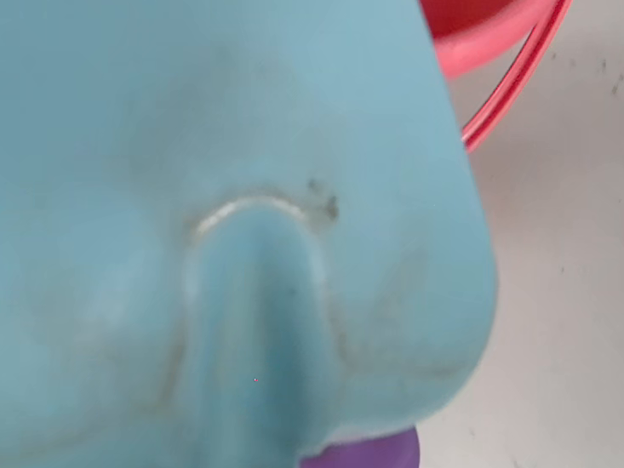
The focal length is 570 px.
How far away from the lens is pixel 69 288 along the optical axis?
6.0 cm

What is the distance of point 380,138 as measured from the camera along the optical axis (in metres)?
0.080

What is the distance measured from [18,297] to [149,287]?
0.046 ft

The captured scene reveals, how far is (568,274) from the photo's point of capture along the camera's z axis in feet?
1.252

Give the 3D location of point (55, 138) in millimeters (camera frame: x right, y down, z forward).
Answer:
(-29, -10, 62)

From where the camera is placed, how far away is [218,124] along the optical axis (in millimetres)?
69

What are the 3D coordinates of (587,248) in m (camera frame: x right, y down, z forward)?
(0.177, 0.009, 0.394)

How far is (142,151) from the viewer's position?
2.53 inches

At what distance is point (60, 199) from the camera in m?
0.061

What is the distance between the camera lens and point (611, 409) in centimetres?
35.0

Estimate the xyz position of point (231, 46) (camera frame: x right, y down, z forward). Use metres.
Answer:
(-0.011, -0.023, 0.075)

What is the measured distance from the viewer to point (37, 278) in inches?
2.35

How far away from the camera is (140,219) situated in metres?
0.062
